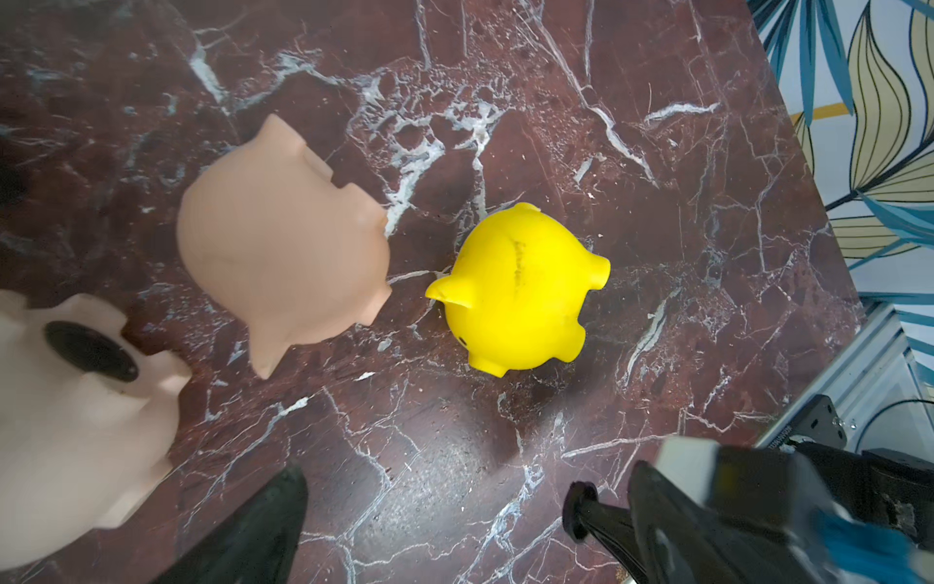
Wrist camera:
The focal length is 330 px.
[request] Which of the bright yellow plastic piggy bank at x=520, y=281 or the peach rounded plastic piggy bank at x=283, y=246 would come nearer the other if slid rightward in the camera's view?
[reply] the peach rounded plastic piggy bank
[request] To stop the peach rounded plastic piggy bank at x=283, y=246 from being pushed sideways into the bright yellow plastic piggy bank at x=520, y=281, which side of the peach rounded plastic piggy bank at x=283, y=246 should a stopper go on, right or left, as the camera sees it?
[reply] right
